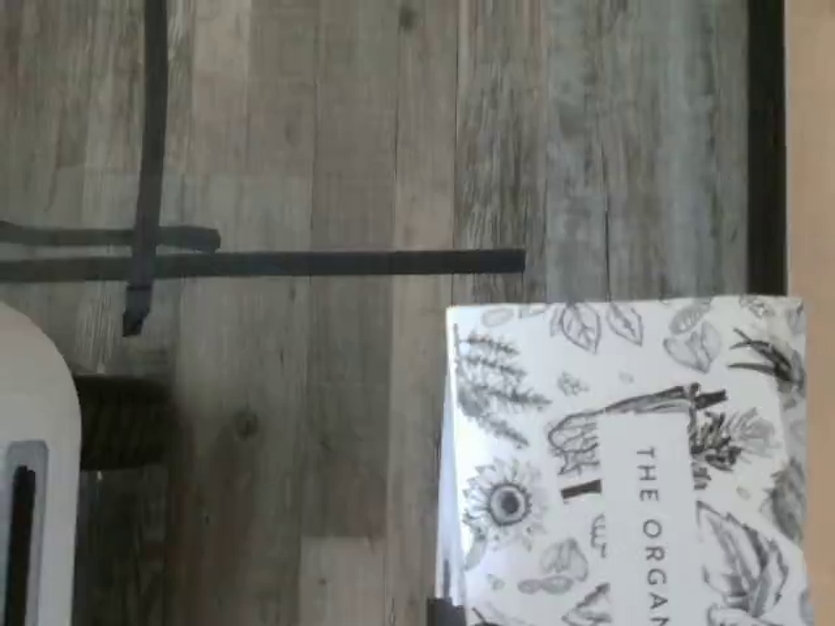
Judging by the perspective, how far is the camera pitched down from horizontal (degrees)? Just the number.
82

